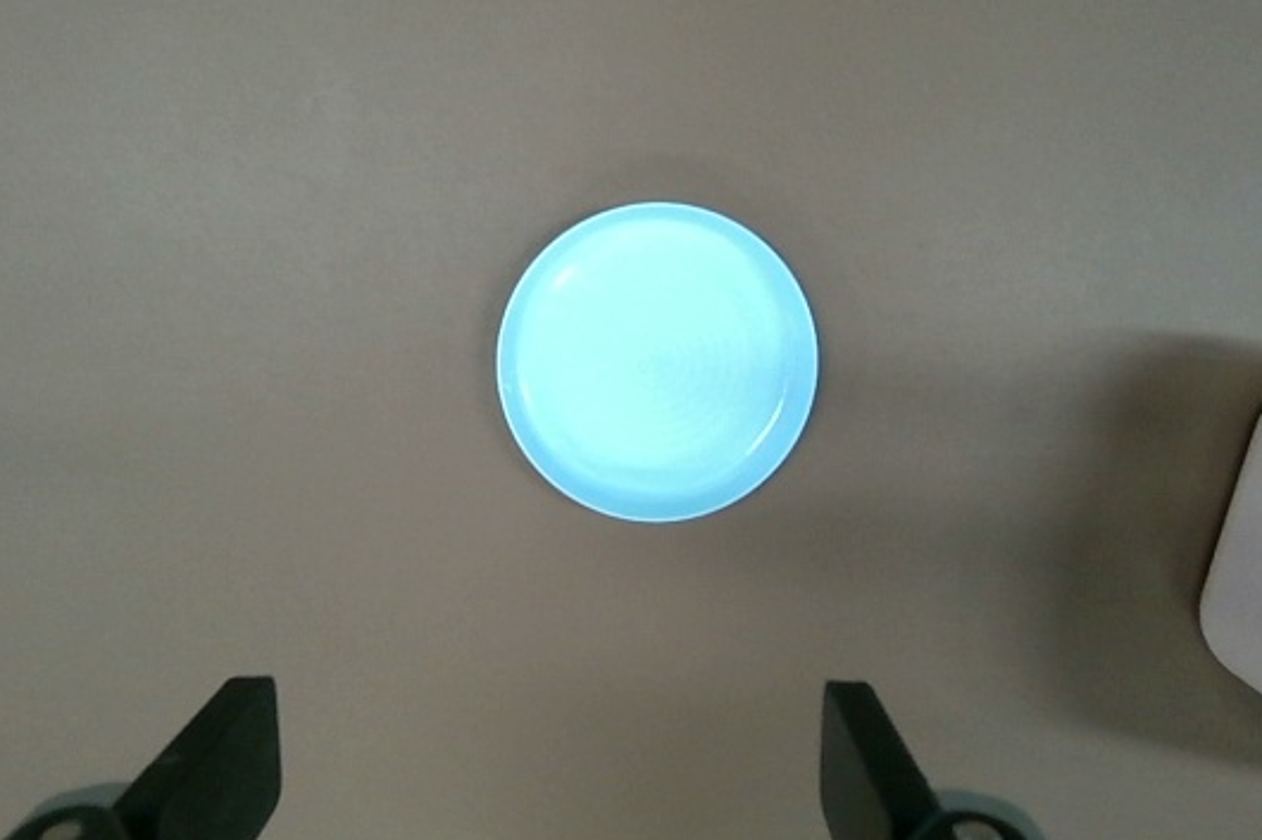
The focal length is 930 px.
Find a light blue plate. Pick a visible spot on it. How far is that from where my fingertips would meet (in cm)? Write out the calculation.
Where the fingertips would meet: at (549, 732), depth ≈ 16.4 cm
Light blue plate: at (660, 358), depth ≈ 54.8 cm
Ahead = object depth − fingertip depth = 54.8 − 16.4 = 38.4 cm
Right of the fingertips ≈ 4.2 cm
Down from the fingertips ≈ -7.7 cm
Straight-line distance = √(ahead² + right² + down²) = √(38.4² + 4.2² + (-7.7)²) = 39.4 cm
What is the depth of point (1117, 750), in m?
0.584
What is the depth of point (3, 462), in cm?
55.6
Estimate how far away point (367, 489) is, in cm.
56.0
